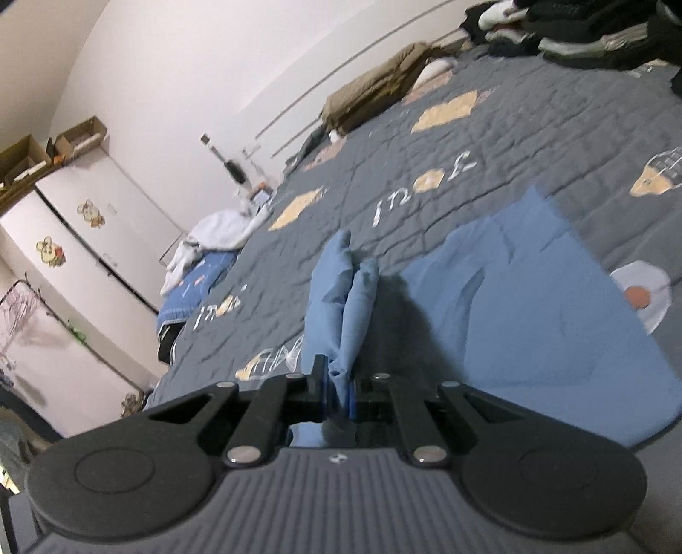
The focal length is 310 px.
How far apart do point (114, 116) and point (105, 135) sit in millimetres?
220

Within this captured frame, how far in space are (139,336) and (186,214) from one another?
3.344ft

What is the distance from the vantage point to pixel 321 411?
91 mm

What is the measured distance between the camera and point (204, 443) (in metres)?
0.061

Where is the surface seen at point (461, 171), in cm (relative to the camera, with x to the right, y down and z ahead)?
(18.6, -17.3, 43.0)

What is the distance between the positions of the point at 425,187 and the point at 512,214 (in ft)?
0.732

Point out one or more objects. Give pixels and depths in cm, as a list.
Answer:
- bed [532, 141]: 35.2 cm

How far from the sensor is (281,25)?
50.54 inches

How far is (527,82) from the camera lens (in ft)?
1.625

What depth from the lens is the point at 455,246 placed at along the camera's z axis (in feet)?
0.942

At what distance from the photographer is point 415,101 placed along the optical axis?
3.357 ft

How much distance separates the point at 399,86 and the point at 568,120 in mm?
1050

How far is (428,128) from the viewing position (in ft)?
2.270

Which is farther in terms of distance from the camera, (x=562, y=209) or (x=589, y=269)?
(x=562, y=209)

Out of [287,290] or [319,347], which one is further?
[287,290]

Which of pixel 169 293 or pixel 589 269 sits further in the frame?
pixel 169 293

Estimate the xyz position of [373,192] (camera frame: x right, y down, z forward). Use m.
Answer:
(0.069, -0.181, 0.593)

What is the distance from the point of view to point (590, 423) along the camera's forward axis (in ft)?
0.404
